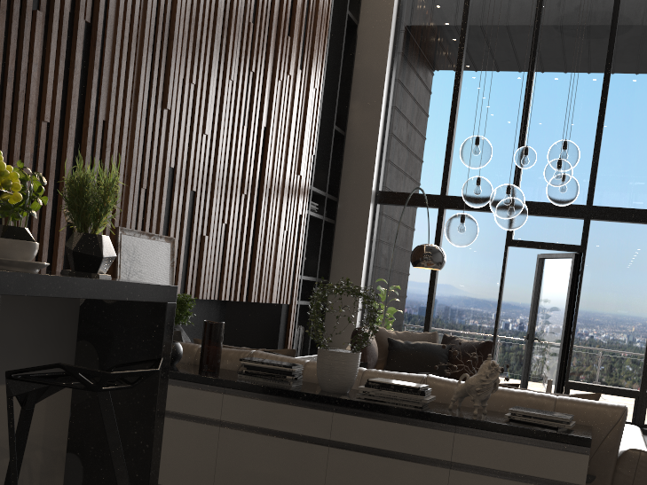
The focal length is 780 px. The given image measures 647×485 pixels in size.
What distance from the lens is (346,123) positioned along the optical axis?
9.94m

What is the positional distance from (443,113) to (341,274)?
235cm

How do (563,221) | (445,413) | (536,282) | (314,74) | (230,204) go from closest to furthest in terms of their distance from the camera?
(445,413)
(230,204)
(314,74)
(563,221)
(536,282)

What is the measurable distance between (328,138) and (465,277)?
2.36 m

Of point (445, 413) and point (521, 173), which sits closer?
point (445, 413)

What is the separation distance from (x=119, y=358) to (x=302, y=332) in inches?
280

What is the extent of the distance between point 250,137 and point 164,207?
59.4 inches

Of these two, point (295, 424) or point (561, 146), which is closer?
point (295, 424)

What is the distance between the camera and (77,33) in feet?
15.5

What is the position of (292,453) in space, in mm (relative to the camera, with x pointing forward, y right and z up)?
(3616, -149, -1005)

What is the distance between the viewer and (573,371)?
9026 mm

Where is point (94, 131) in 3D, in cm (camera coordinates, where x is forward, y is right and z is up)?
(499, -143, 68)

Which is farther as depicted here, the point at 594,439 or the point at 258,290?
the point at 258,290

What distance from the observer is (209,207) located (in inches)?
254

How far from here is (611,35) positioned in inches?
362

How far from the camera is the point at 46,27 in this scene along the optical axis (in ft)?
14.9

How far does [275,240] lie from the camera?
775 centimetres

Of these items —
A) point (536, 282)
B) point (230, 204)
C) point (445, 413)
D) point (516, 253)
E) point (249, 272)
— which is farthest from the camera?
point (516, 253)

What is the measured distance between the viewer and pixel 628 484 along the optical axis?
3.50m

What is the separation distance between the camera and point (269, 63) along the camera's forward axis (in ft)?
23.8

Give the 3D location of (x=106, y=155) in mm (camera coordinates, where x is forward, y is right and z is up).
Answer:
(5060, -1380, 542)

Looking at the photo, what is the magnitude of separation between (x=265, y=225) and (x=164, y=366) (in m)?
5.31

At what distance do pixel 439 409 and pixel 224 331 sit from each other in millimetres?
4569
